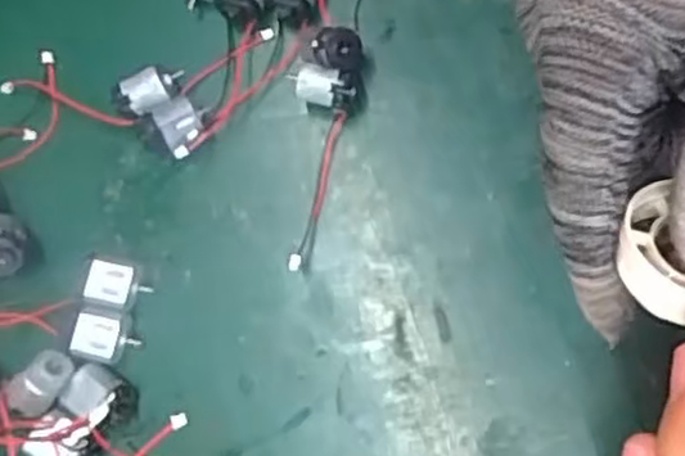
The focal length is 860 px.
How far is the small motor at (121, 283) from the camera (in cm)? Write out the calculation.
Opposite edges: (82, 289), (153, 289)
Real size ≈ 2.7 cm
Size in pixels = 153 - 82 = 71 px
Depth = focal length * real size / size in pixels = 860 * 2.7 / 71 = 32.7 cm
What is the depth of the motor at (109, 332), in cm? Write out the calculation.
Opposite edges: (68, 343), (141, 343)
Real size ≈ 2.8 cm
Size in pixels = 141 - 68 = 73 px
Depth = focal length * real size / size in pixels = 860 * 2.8 / 73 = 33.0 cm
